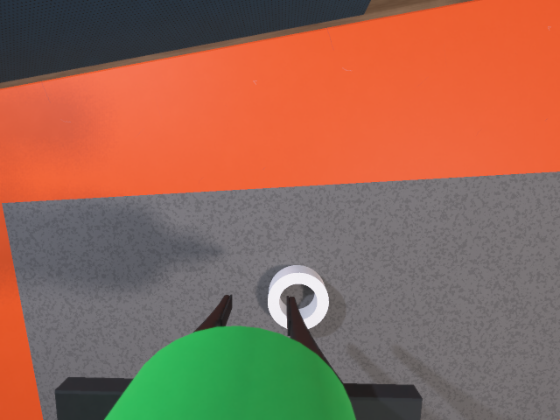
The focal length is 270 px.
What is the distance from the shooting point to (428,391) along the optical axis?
260 millimetres

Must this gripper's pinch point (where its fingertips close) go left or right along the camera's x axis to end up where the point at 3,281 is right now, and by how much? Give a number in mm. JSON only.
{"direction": "left", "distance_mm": 239}

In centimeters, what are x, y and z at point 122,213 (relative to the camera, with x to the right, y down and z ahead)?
(-13.7, 0.3, 23.9)

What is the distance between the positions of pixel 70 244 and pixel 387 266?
28.2 cm

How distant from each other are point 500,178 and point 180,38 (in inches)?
31.88

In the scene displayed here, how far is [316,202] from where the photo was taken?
237mm

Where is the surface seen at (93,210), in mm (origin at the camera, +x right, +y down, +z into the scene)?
(-163, 0, 239)

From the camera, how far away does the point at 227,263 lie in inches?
9.64

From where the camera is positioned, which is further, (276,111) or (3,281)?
(3,281)

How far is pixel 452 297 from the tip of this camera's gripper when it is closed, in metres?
0.194

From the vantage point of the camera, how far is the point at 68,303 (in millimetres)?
251

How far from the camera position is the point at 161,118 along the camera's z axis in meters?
0.229

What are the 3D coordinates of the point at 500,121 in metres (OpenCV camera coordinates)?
(0.182, -0.074, 0.227)

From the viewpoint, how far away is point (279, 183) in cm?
23.5

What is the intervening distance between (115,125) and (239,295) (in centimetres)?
18.0

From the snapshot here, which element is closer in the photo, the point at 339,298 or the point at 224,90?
the point at 224,90

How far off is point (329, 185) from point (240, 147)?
83 millimetres

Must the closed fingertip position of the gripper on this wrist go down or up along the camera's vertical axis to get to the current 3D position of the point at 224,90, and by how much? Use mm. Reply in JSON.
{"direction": "up", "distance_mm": 150}

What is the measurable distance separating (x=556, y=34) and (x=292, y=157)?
0.756ft

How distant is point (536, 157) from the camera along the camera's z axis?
23.1 cm

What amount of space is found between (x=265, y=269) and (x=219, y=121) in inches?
5.25

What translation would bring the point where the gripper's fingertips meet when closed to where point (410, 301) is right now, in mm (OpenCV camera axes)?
(130, 31, 94)

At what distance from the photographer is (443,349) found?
0.254 meters

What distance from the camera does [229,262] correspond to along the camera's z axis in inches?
9.63
